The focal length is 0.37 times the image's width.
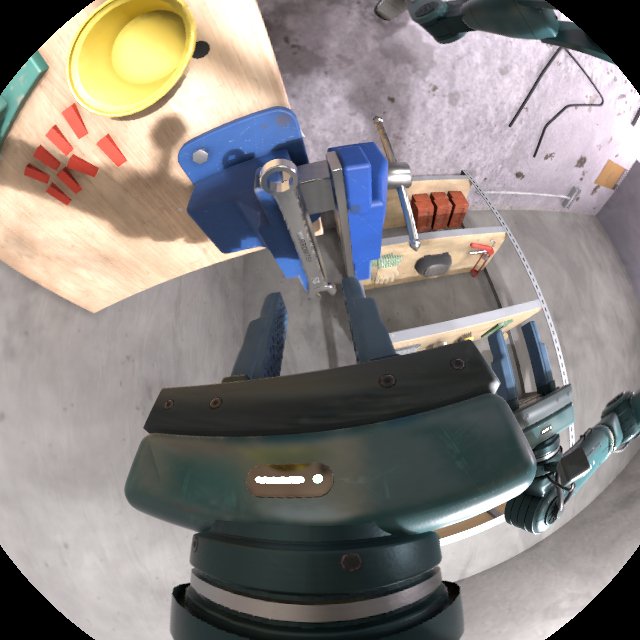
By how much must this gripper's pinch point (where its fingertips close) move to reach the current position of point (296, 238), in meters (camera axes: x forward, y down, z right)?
(0.011, -0.045, -0.013)

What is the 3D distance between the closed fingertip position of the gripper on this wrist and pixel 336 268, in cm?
131.3

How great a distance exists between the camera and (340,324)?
1.300m

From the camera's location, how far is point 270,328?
0.379ft

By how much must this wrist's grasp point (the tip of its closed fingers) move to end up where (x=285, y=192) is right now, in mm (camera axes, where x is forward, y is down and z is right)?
(-33, -58, -15)

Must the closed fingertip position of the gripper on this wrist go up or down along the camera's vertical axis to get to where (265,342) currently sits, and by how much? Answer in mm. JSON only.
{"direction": "down", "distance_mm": 25}

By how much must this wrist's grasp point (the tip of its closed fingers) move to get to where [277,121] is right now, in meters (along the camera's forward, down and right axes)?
(0.009, -0.169, -0.035)

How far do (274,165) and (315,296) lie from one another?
0.164 meters

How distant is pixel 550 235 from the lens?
122.5 cm

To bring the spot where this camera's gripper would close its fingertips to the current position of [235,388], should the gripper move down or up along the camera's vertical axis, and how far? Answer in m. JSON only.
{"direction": "down", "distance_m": 0.035}

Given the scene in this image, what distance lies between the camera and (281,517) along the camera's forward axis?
34 millimetres

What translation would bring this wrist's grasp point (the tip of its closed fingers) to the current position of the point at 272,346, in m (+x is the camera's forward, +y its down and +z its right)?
(-0.040, 0.027, -0.019)

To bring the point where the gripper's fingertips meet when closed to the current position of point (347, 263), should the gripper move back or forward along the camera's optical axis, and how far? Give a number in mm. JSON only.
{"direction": "forward", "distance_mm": 61}

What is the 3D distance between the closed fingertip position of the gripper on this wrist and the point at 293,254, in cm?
5.8

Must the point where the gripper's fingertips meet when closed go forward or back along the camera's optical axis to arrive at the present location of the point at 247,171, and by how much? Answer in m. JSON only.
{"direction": "forward", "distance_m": 0.032}

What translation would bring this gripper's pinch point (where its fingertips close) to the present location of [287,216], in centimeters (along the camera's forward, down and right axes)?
(-1.1, -5.2, -1.7)

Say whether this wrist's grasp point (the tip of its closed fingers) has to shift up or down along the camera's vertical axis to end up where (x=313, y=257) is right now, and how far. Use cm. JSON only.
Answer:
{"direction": "up", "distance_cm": 3.7}

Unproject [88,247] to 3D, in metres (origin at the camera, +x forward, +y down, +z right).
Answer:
(0.239, -0.119, -0.379)
